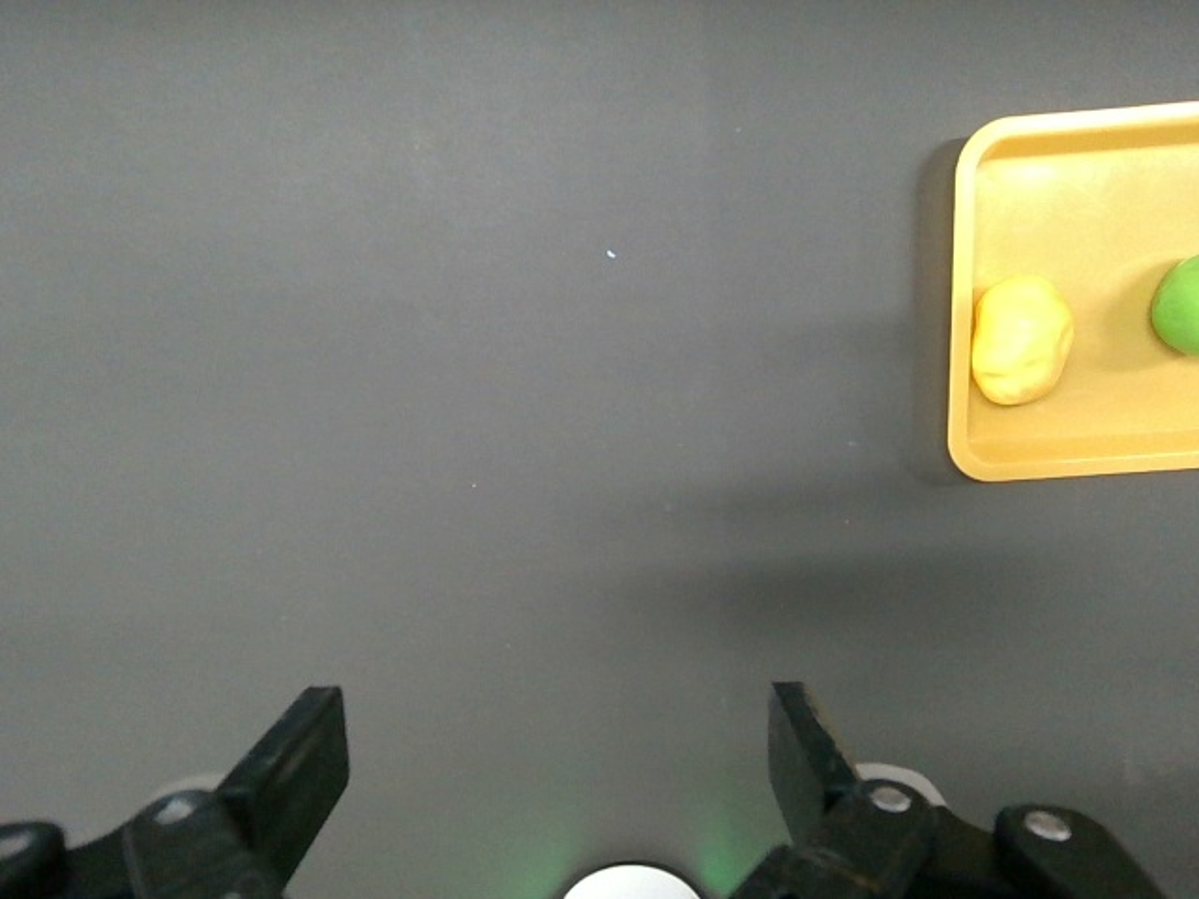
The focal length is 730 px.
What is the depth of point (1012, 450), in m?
0.574
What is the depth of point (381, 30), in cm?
52.3
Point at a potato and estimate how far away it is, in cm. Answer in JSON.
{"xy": [1021, 339], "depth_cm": 51.4}
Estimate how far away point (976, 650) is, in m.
0.620
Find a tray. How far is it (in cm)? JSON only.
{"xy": [1050, 450], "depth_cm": 57.1}
